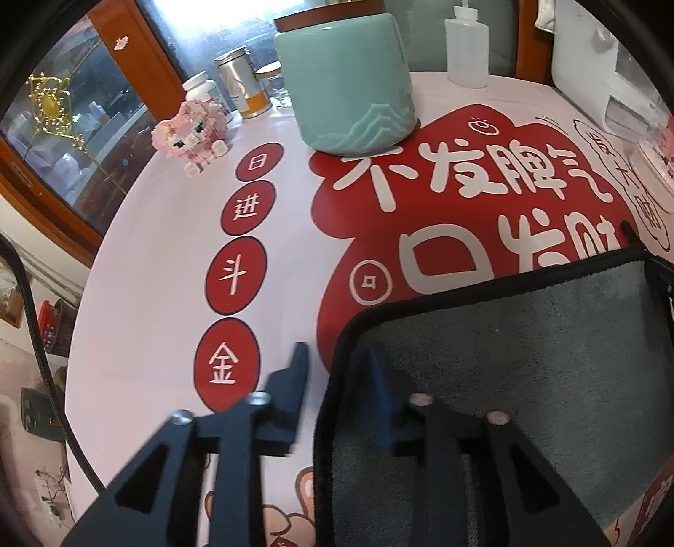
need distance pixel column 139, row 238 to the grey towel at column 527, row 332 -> around 0.379 m
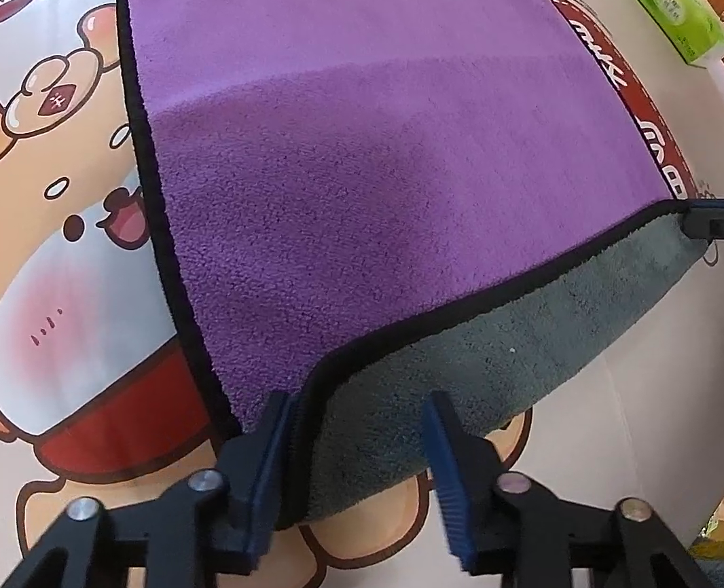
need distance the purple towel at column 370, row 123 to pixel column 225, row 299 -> around 0.090 m
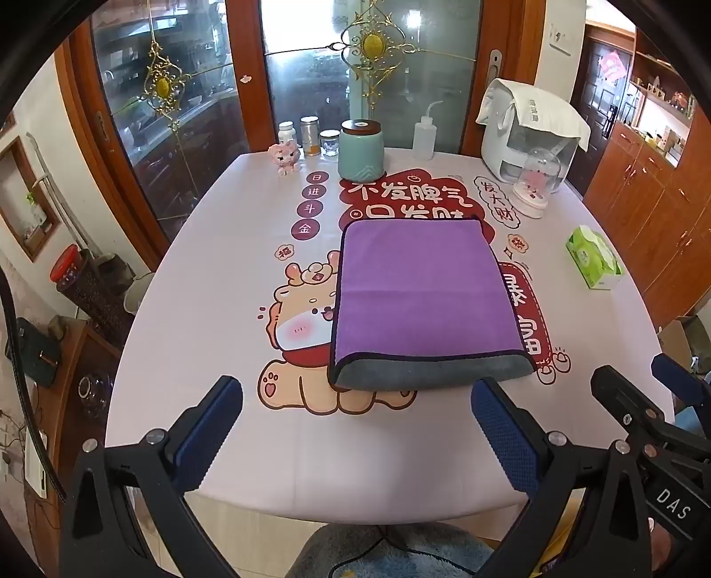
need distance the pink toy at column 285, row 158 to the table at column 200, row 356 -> around 0.514 m
